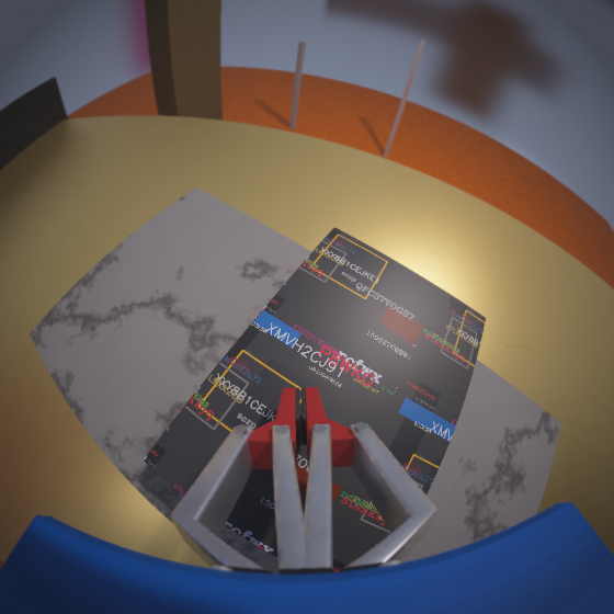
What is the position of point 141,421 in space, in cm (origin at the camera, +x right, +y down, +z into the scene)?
(-10.6, 7.3, 14.9)

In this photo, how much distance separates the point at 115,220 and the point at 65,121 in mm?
532

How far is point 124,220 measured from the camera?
0.23 meters

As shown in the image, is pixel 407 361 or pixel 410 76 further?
pixel 410 76

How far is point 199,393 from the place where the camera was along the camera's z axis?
0.14 meters

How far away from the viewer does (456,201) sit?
1.023ft

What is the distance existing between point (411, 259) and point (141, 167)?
330mm

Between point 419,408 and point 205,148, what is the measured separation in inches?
14.29

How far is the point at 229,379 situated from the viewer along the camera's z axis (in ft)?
0.48

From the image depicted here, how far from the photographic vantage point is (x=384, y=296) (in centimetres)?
18.5

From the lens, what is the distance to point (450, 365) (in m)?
0.16

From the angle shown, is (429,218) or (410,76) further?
(410,76)

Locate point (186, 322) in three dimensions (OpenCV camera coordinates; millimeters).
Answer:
(-85, 11, 188)

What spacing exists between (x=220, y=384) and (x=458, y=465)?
168 millimetres

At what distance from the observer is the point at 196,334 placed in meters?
0.18

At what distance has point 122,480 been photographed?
12.7 centimetres

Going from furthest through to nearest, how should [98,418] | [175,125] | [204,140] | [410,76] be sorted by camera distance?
[410,76] > [175,125] > [204,140] > [98,418]
